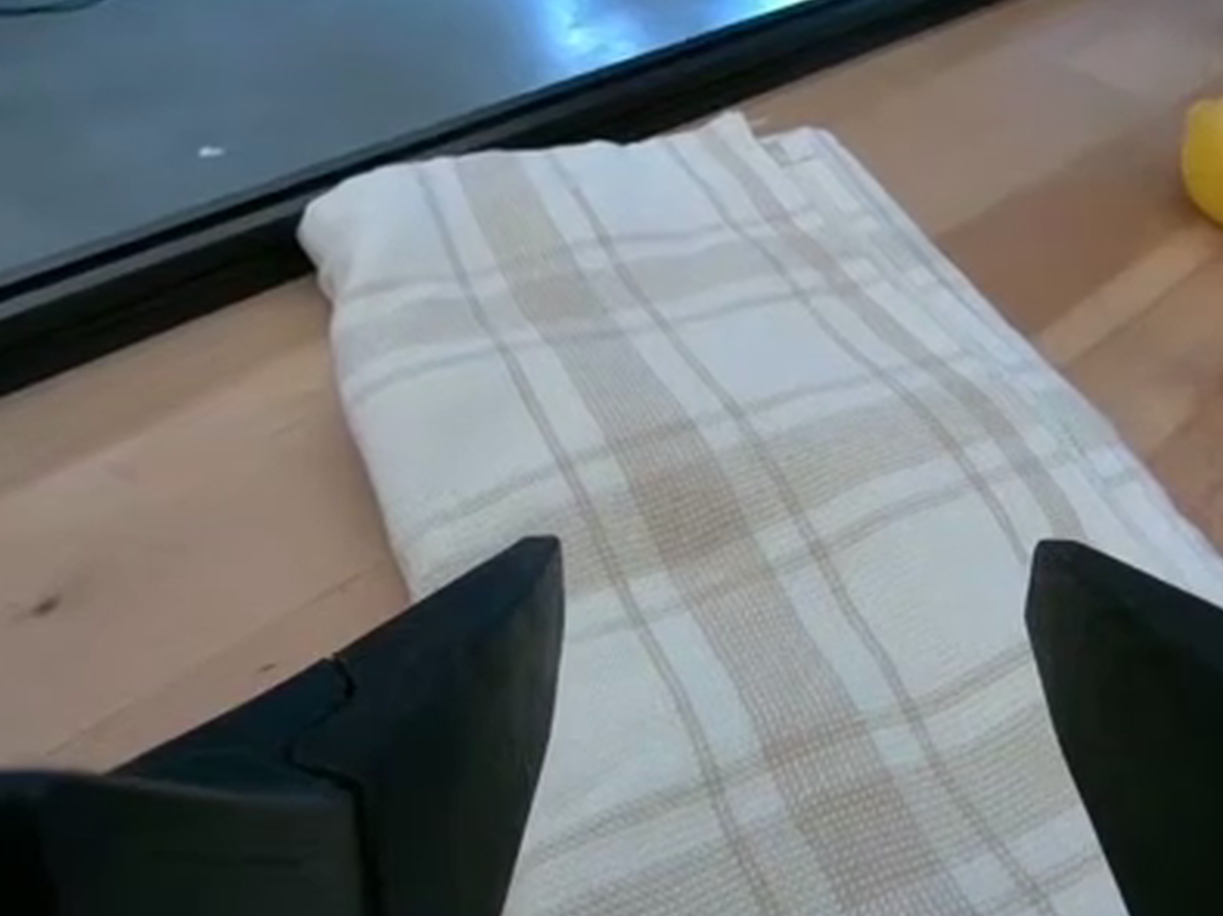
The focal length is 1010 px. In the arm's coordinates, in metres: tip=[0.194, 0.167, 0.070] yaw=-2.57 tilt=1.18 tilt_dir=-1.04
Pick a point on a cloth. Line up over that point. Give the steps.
Cloth: pixel (681, 371)
Spot straight below the gripper: (710, 889)
Gap right in the image ≈ -0.008 m
Gap up in the image ≈ 0.121 m
Image right, in the arm's axes = (cos(yaw), sin(yaw)) = (cos(-2.57), sin(-2.57)) = (-0.841, -0.541)
Image up, in the arm's axes = (-sin(yaw), cos(yaw)) = (0.541, -0.841)
Move = gap right × image right + gap up × image up = -0.008 × (-0.841, -0.541) + 0.121 × (0.541, -0.841) = (0.072, -0.097) m
Goal = tip + move = (0.194, 0.167) + (0.072, -0.097) = (0.266, 0.070) m
Length of the move = √(0.072² + (-0.097)²) = 0.121 m
Lined up to begin with (within 0.02 m)? 0.121 ≥ 0.02, so no
